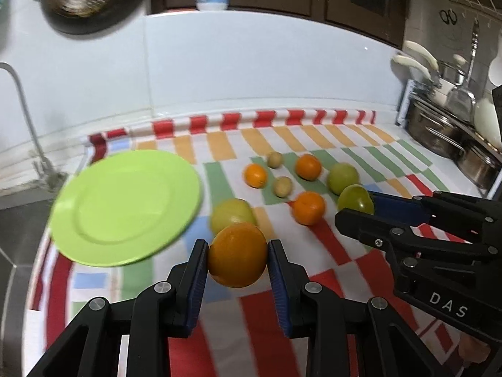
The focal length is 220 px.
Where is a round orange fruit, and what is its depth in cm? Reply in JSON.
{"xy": [307, 167], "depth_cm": 31.5}
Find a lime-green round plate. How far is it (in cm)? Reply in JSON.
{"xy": [127, 205], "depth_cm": 27.5}
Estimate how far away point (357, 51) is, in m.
0.421
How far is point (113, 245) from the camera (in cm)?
21.6
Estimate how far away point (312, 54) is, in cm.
41.1
